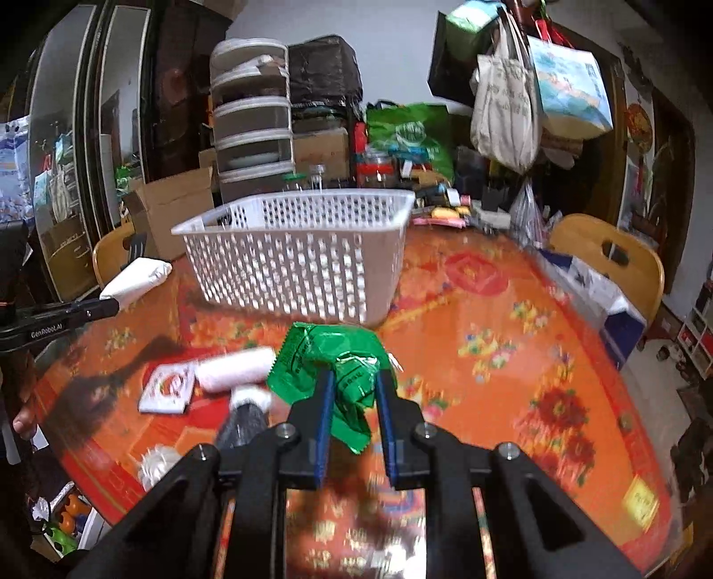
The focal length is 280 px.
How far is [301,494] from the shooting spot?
0.16 meters

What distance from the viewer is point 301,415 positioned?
0.09 m

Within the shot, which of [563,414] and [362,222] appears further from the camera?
[362,222]

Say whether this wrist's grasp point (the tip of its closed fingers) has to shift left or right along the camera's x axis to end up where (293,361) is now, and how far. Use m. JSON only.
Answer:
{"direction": "left", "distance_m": 0.032}

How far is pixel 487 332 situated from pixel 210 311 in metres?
0.38

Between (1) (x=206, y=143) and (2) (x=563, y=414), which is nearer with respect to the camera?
(2) (x=563, y=414)

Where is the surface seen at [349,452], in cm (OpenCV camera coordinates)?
(-0.3, 11.1, 18.7)

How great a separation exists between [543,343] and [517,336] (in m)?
0.04

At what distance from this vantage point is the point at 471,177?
1.06 meters

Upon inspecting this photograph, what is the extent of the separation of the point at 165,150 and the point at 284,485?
1.38 meters

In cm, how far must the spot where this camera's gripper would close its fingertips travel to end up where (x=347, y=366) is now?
1.2

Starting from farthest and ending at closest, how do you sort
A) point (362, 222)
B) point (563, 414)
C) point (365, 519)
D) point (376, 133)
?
point (376, 133)
point (362, 222)
point (563, 414)
point (365, 519)

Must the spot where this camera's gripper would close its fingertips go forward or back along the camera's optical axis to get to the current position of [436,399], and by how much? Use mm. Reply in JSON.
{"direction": "forward", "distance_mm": 95}

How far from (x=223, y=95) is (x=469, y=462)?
3.117 ft

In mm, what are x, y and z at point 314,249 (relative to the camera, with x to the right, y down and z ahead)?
(-37, -55, 258)

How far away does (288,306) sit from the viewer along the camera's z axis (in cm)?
32.0

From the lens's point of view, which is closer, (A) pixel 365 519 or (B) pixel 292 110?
(A) pixel 365 519

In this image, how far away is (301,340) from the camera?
13.7cm

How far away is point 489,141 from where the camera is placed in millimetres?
702

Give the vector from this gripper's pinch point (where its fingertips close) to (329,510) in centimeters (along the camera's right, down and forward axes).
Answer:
(-1.7, 10.2, 1.8)

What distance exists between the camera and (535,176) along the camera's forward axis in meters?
0.73

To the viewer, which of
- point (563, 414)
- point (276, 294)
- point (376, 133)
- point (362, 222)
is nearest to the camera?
point (563, 414)

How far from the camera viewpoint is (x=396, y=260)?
0.32 metres

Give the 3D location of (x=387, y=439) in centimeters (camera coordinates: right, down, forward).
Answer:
(1.0, 4.0, 7.4)

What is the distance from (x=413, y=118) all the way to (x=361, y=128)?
26.1 cm

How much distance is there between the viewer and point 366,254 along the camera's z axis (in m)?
0.25

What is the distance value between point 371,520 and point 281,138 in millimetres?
830
